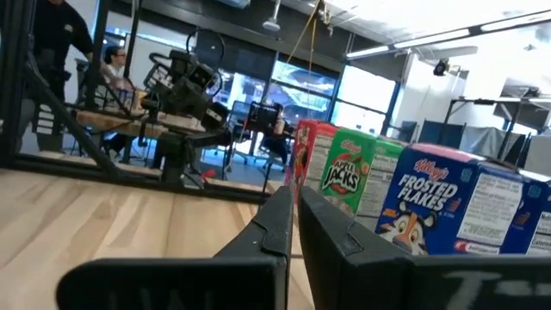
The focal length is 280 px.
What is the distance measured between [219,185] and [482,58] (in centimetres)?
440.9

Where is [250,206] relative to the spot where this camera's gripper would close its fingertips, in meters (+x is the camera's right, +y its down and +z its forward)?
(-0.063, 0.105, 0.548)

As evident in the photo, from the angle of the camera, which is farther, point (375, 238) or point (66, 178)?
point (66, 178)

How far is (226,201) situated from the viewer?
656mm

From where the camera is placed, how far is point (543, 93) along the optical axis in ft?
10.638

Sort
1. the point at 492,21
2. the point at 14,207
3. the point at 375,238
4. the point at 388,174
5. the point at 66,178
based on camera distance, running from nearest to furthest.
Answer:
1. the point at 375,238
2. the point at 388,174
3. the point at 14,207
4. the point at 66,178
5. the point at 492,21

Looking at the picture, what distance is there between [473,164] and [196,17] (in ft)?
13.146

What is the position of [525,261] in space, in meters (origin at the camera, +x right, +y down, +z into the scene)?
(0.033, 0.014, 0.036)

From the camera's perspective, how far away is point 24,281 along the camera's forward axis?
11.95 inches

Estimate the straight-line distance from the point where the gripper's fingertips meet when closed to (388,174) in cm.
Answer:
20.3

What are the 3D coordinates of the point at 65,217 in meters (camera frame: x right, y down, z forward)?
(-0.321, 0.100, 0.430)

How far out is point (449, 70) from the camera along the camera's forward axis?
4077mm

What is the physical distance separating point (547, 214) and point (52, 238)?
1.817 feet

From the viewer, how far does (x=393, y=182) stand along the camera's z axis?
11.10 inches

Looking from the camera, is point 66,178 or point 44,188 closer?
point 44,188

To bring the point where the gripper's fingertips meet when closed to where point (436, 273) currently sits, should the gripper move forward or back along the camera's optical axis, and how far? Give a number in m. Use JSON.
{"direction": "back", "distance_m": 0.073}

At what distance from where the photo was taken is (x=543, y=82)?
3.249m

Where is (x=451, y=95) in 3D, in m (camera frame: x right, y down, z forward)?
(2.625, -0.853, 4.103)

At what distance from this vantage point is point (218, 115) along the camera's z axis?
62.4cm

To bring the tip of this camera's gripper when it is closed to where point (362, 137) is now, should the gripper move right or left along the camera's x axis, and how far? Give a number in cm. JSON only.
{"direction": "right", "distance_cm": 8.3}

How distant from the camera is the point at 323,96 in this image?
4.344m

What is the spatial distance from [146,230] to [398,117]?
14.991 feet

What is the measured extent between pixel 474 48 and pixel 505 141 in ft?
5.067

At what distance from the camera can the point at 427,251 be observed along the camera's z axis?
254mm

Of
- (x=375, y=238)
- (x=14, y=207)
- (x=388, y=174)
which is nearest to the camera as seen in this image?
(x=375, y=238)

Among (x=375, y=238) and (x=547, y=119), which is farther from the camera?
(x=547, y=119)

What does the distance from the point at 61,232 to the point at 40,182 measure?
0.601ft
